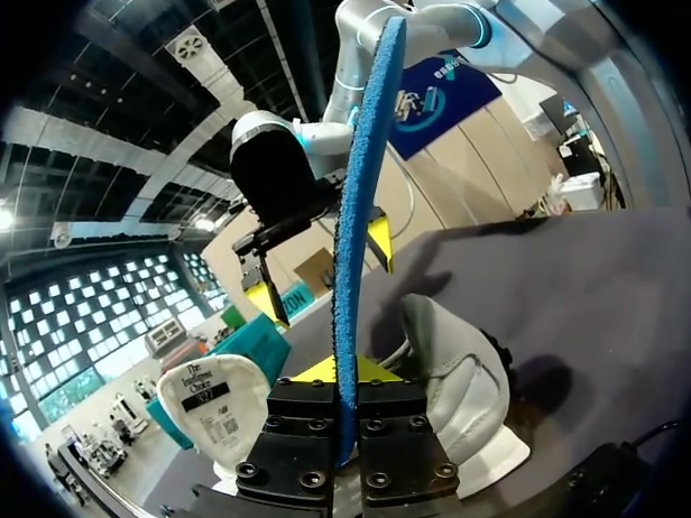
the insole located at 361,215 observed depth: 0.2 ft
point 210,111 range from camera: 15.5 ft
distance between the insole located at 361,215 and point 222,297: 30.0 ft
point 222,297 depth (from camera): 25.8 ft
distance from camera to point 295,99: 20.5 ft
